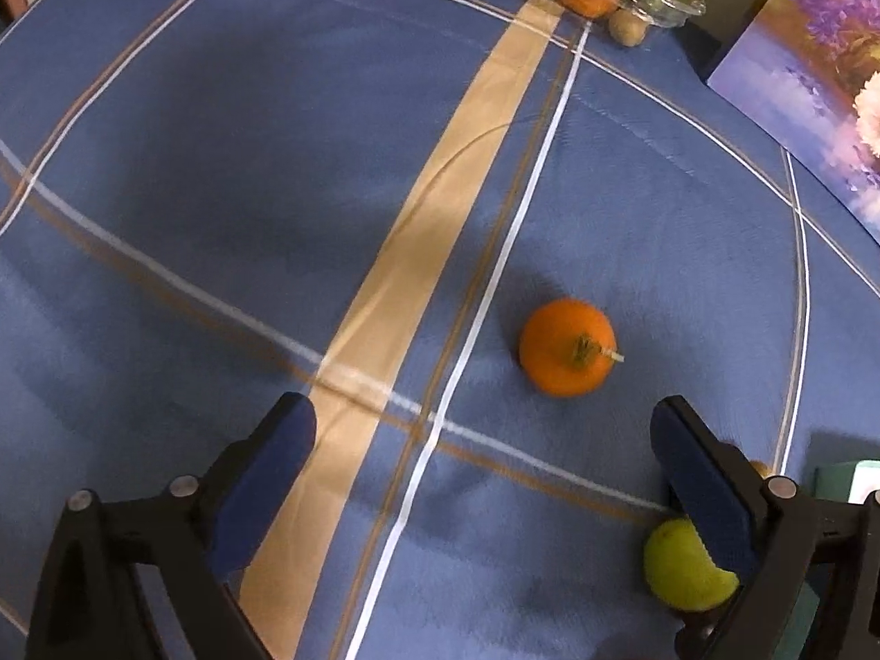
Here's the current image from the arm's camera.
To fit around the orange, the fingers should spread 35 millimetres.
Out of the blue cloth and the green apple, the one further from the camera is the blue cloth.
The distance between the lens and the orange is 139 millimetres.
